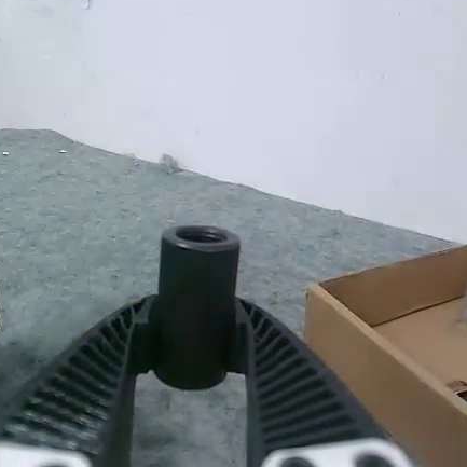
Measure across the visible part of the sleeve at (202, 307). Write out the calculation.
Actual span ≈ 2.1 cm
Opposite edges: (153, 306), (236, 309)
Apparent span = √((236 - 153)² + (309 - 306)²) = 83 px
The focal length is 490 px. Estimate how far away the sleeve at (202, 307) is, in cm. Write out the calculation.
Depth = focal length · actual span / apparent span = 490 · 2.1 / 83 = 12.4 cm
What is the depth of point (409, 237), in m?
0.40
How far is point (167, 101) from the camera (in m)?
0.52
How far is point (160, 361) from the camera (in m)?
0.12
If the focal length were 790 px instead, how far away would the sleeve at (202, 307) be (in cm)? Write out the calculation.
Depth = focal length · actual span / apparent span = 790 · 2.1 / 83 = 20.0 cm
